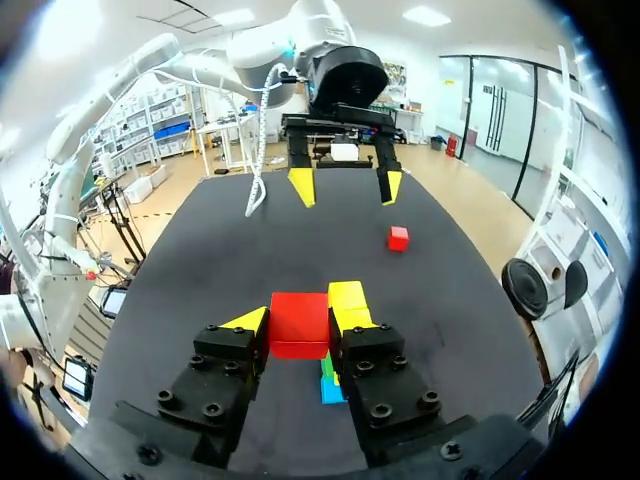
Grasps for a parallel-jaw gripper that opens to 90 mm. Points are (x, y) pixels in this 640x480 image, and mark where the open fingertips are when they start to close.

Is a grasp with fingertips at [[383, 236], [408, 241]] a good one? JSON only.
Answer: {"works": true}

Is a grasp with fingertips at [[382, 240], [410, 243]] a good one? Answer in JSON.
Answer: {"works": true}

